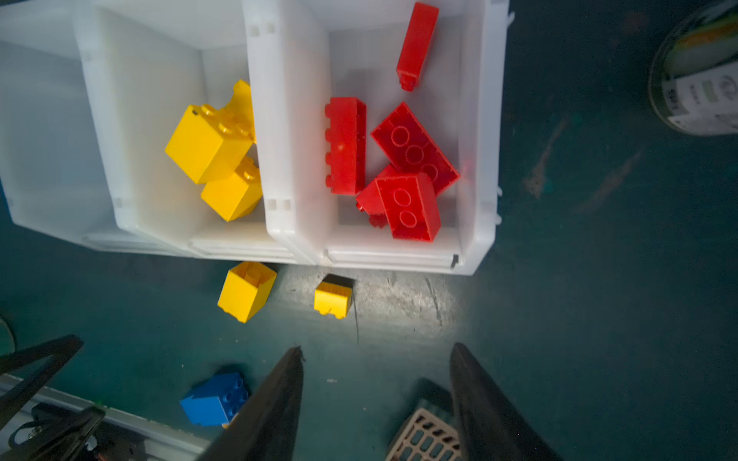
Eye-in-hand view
Q: Tearing strips off a print of this image starting at its bottom, which of the red lego at (347,109) or the yellow lego at (331,295) is torn away first?
A: the yellow lego
Q: Using top-left origin pixel coordinates, which of the red lego at (347,109) or the yellow brick at (231,196) has the minimum vertical coordinate?
A: the red lego
Q: Cropping in from just one edge, from which edge, bottom or top, would the yellow lego at (331,295) survive longer than the yellow brick at (231,196)?
A: top
Q: If the robot clears objects from left to right in the image, which does it pick first, the red lego at (347,109) or the yellow brick at (231,196)?
A: the yellow brick
Q: Suppose the red lego at (347,109) stays put and the yellow brick at (231,196) is blown away from it. Would the yellow brick at (231,196) drift to the right in the photo?
A: no
